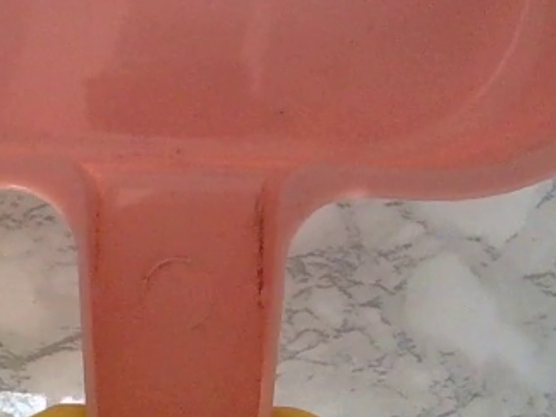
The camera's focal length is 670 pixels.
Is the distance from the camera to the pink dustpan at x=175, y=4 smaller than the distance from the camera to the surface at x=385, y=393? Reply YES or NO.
YES
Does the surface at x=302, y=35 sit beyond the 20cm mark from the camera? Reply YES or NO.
NO
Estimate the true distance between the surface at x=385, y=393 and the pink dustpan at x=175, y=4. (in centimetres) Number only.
10.0
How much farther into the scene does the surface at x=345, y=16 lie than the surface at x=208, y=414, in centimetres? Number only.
3.3
